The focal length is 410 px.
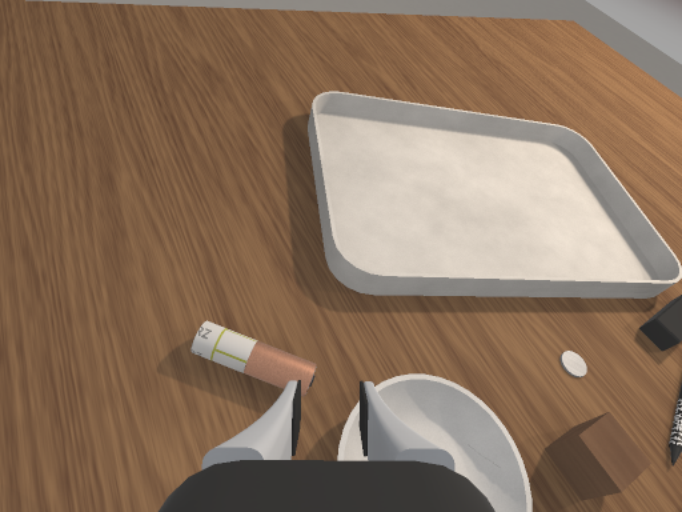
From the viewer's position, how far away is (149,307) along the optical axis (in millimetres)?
236

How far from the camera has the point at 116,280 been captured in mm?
241

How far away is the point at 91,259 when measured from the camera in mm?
245

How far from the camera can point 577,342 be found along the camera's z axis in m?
0.299

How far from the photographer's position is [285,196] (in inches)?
12.43

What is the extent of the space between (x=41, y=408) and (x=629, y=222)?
18.59 inches

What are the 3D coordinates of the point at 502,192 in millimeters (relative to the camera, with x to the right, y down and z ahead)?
(150, -59, 383)

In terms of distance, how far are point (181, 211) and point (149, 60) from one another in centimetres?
18.9

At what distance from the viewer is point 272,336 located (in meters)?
0.244

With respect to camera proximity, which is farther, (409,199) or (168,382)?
(409,199)

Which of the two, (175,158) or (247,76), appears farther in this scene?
(247,76)

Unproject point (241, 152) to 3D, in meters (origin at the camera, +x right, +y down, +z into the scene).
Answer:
(-0.080, -0.084, 0.334)

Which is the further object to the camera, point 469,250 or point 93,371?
point 469,250

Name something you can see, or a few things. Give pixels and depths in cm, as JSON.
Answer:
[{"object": "cube", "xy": [598, 458], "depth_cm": 21.5}, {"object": "block", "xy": [665, 326], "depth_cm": 30.6}, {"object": "coin", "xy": [573, 364], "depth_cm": 28.3}, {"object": "bowl", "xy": [453, 432], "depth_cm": 23.0}, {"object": "battery", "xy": [252, 356], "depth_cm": 21.5}, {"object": "tray", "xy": [474, 206], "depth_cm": 36.0}]

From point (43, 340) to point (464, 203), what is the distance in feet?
1.024

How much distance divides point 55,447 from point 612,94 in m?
0.744

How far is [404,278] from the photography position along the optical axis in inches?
10.53

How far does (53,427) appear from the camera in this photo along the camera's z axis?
0.625 feet
